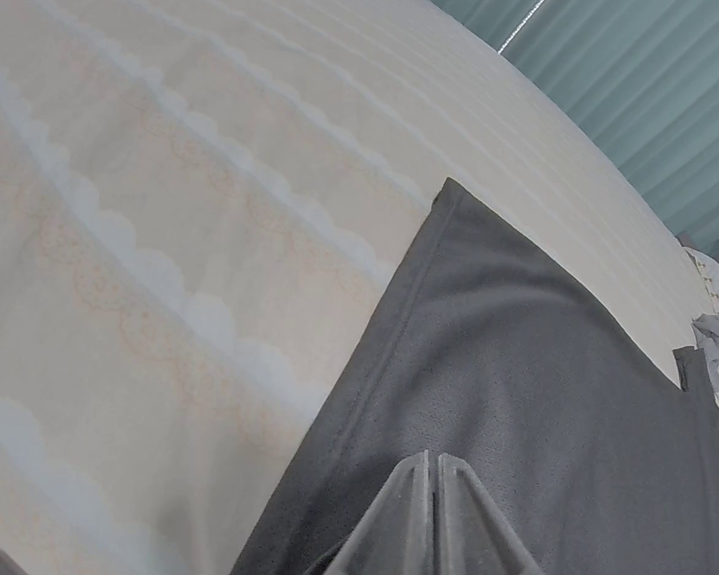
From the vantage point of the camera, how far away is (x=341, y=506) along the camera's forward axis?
100 millimetres

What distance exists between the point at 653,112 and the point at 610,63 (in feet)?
0.982

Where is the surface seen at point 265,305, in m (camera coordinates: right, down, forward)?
(-0.039, 0.007, 0.134)

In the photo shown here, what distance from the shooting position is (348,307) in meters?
0.149

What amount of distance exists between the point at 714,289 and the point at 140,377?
158.7cm

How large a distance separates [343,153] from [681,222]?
1920mm

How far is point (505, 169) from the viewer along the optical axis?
0.317 meters

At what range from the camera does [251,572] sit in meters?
0.079

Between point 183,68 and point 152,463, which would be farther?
point 183,68

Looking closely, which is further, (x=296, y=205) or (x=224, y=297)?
(x=296, y=205)

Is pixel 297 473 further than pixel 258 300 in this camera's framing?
No

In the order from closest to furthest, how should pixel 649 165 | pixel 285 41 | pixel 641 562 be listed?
1. pixel 641 562
2. pixel 285 41
3. pixel 649 165

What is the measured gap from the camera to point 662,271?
0.483m

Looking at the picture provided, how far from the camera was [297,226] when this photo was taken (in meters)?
0.161

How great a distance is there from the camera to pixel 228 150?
0.551ft

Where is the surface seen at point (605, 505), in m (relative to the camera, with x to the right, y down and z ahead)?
(0.147, 0.139, 0.135)

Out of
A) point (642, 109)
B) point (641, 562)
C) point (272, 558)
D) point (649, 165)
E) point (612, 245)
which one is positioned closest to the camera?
point (272, 558)

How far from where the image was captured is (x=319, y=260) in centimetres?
15.7

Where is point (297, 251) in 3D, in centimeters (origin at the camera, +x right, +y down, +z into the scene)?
(-3.0, -1.7, 15.4)

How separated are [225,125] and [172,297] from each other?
0.113m

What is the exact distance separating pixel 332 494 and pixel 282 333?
0.064 m

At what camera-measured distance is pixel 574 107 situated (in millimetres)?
1118
